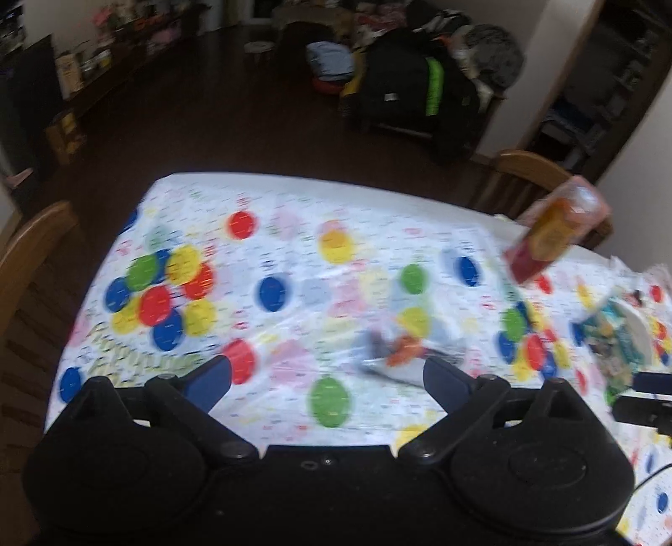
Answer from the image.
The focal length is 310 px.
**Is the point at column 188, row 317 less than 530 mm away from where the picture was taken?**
Yep

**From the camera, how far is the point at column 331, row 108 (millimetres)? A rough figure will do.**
1934 mm or so.

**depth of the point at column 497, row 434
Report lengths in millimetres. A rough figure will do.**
59 mm from the camera.

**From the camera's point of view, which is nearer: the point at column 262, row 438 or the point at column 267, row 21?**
That's the point at column 262, row 438.

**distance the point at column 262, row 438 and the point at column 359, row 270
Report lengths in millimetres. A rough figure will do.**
Somewhere around 229 mm.

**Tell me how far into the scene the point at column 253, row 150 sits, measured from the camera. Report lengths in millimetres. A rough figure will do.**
About 1575 mm from the camera.

